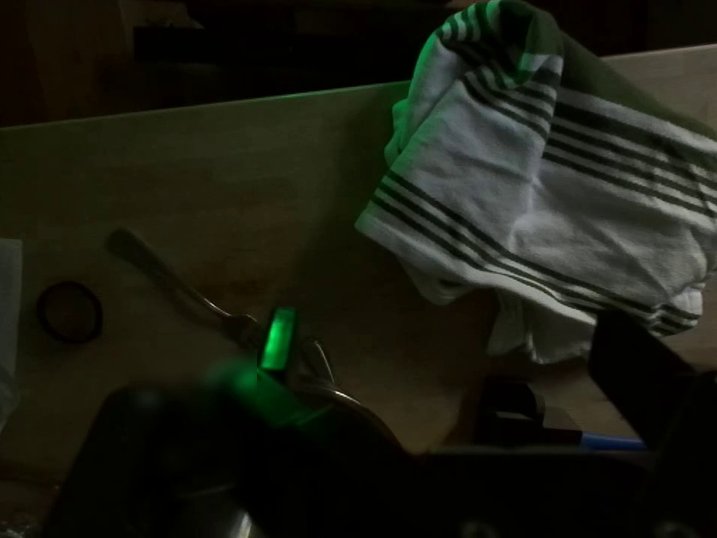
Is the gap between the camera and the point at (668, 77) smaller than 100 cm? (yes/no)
yes
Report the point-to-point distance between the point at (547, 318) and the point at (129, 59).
118.3 cm
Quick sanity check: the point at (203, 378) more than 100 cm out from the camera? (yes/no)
no
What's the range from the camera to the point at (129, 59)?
127.1 cm
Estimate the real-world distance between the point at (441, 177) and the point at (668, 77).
21.8 cm
